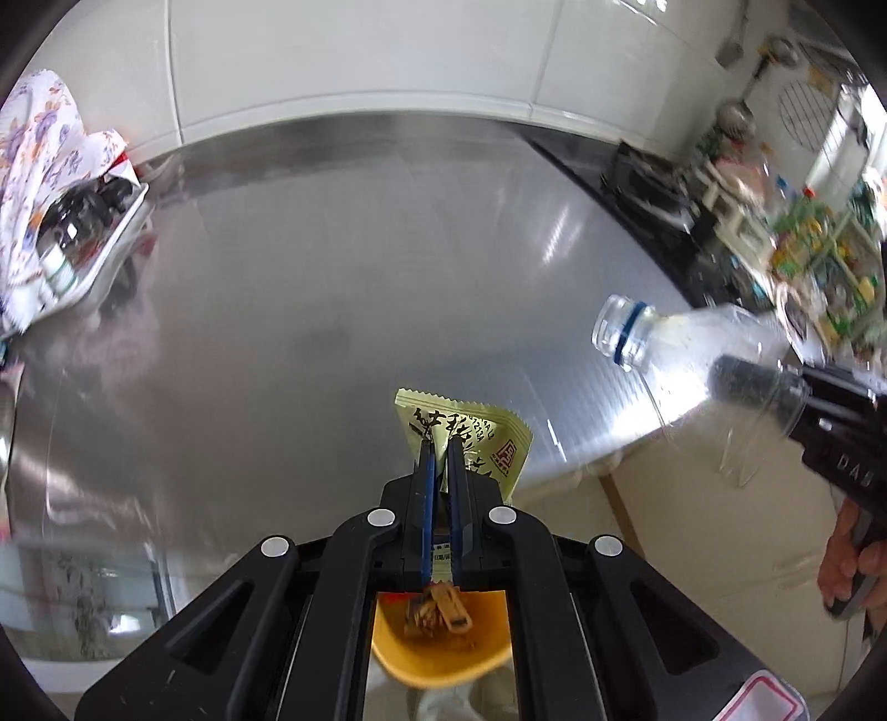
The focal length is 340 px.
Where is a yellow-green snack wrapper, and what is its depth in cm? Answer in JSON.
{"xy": [497, 439], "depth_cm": 13.9}
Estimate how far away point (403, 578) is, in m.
0.064
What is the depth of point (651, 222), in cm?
41.7
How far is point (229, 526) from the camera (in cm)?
14.6
